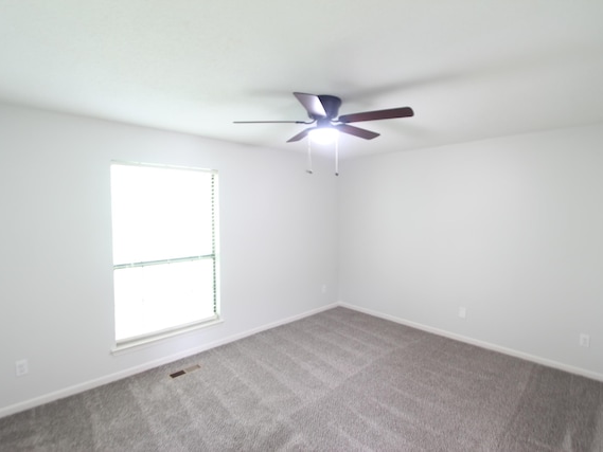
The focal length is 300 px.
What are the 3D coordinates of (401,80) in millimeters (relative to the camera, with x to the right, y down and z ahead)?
(642, -932, 1887)

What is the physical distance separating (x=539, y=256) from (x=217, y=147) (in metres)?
3.75

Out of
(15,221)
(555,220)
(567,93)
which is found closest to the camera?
(567,93)

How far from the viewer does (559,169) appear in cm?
291

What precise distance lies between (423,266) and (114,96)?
3.81 metres

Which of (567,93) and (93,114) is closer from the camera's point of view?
(567,93)

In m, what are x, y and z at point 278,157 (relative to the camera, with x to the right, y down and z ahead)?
(-0.32, -0.95, 4.11)

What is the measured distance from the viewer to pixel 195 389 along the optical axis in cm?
276

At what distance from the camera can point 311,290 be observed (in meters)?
4.67

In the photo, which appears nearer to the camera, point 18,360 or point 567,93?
point 567,93

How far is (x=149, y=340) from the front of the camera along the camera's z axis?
314 centimetres

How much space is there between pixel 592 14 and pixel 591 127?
7.08 ft

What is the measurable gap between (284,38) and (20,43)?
4.31ft

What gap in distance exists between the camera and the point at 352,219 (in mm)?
4829

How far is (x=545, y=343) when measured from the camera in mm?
3035

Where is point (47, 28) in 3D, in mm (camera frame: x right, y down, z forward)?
(-1165, -910, 1407)

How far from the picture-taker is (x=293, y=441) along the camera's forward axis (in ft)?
6.90

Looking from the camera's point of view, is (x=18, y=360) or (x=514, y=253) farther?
(x=514, y=253)

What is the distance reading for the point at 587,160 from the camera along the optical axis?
276cm

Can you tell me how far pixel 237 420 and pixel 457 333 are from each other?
282 cm

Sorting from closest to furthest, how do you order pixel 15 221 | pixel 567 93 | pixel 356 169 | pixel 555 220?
pixel 567 93 → pixel 15 221 → pixel 555 220 → pixel 356 169

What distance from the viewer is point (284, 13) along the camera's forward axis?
1.27 m

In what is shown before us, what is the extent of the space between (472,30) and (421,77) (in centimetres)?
49
